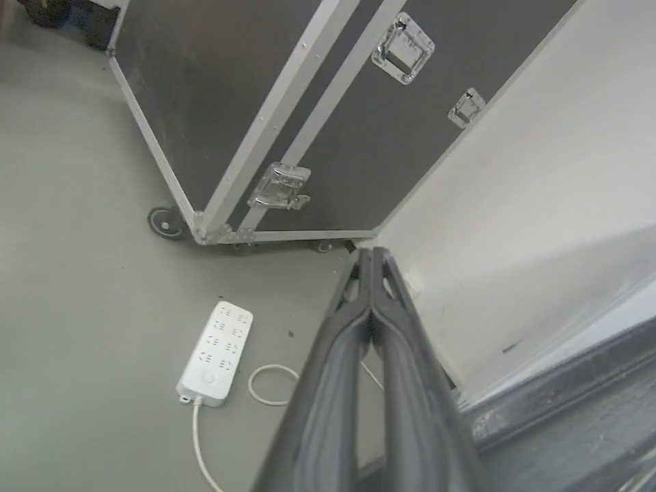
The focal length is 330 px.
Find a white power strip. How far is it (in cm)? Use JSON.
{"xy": [216, 348], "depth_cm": 73.5}
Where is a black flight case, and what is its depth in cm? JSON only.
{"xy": [226, 102], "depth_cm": 75.4}
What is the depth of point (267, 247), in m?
1.150
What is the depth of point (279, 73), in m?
0.651
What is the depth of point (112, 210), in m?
0.875
